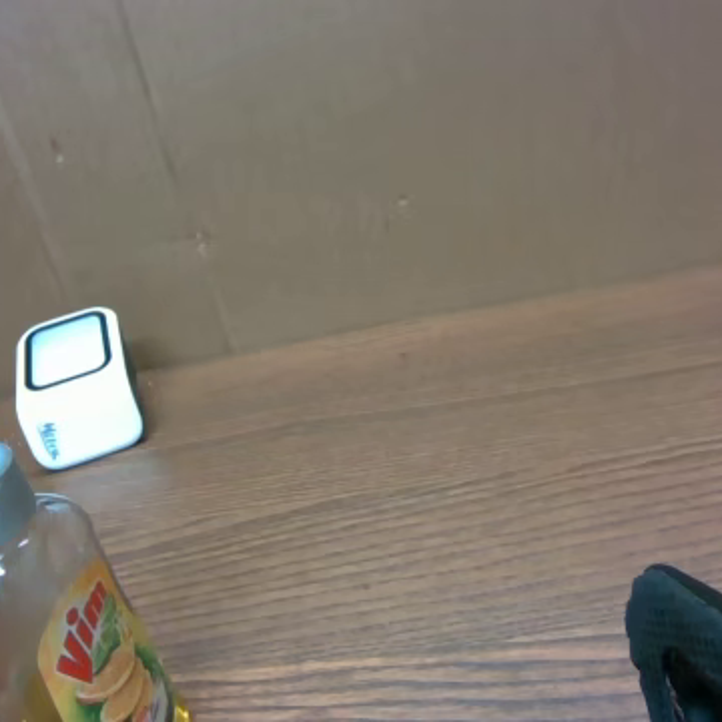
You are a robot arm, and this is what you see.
Seen from the wrist camera, the bottle is offset from the fingertips by 86 mm to the left.
Counting only the direction the gripper points, the bottle is ahead of the jaw tips by 86 mm.
